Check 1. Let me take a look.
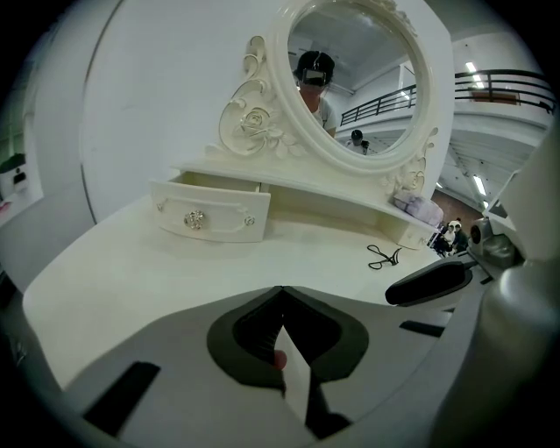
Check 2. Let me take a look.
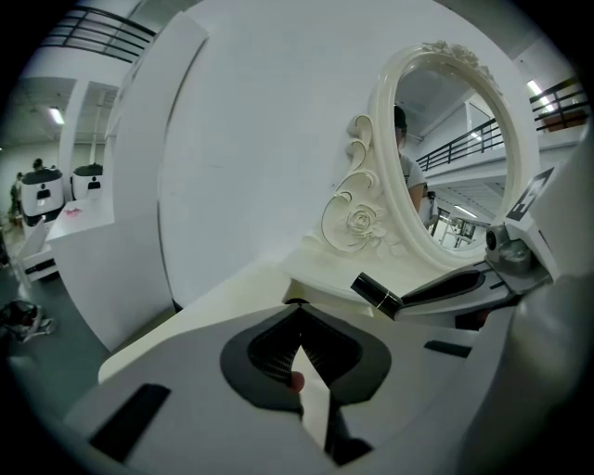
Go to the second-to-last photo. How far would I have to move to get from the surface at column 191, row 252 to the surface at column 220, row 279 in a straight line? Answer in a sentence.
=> In the real scene, the surface at column 191, row 252 and the surface at column 220, row 279 are separated by 2.3 inches, point to point.
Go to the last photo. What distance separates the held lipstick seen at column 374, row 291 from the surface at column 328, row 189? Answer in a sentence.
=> A string stretched from the held lipstick seen at column 374, row 291 to the surface at column 328, row 189 would measure 10.1 inches.
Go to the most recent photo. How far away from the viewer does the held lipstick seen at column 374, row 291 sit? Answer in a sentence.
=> The depth of the held lipstick seen at column 374, row 291 is 5.3 inches.
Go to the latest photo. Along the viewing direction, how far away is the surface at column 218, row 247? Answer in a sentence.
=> The range from the camera to the surface at column 218, row 247 is 18.6 inches.
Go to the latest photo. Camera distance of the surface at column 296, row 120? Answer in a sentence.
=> The surface at column 296, row 120 appears at a camera distance of 11.9 inches.
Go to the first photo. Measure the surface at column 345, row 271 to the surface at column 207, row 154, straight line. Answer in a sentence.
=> The surface at column 345, row 271 and the surface at column 207, row 154 sit about 14.8 inches from each other.
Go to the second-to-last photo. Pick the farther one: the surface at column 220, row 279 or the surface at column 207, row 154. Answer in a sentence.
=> Checking the surface at column 220, row 279 against the surface at column 207, row 154, the farther from the camera turns out to be the surface at column 207, row 154.
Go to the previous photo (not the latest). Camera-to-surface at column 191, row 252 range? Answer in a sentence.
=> The distance between the camera and the surface at column 191, row 252 comes out to 5.8 inches.
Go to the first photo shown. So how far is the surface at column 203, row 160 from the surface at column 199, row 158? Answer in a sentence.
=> A string stretched from the surface at column 203, row 160 to the surface at column 199, row 158 would measure 0.9 inches.
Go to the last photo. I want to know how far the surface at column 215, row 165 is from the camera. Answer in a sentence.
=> The depth of the surface at column 215, row 165 is 15.8 inches.
